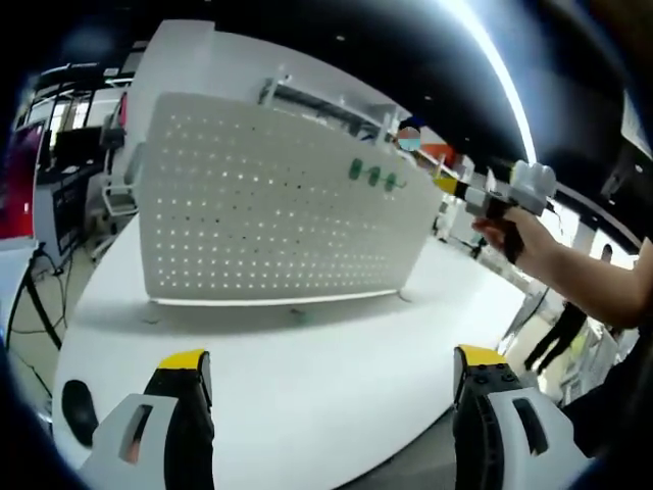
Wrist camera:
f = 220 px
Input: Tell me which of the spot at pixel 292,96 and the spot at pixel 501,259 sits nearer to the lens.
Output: The spot at pixel 292,96.
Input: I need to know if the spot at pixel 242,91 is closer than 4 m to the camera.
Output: Yep.
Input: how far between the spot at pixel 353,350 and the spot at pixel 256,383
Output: ~0.20 m.
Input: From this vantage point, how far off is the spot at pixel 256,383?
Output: ~0.27 m.
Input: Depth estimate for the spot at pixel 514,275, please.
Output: ~2.29 m.
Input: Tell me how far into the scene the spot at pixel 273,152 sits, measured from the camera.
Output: ~0.31 m.
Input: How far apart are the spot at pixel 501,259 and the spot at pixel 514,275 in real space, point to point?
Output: ~0.34 m.
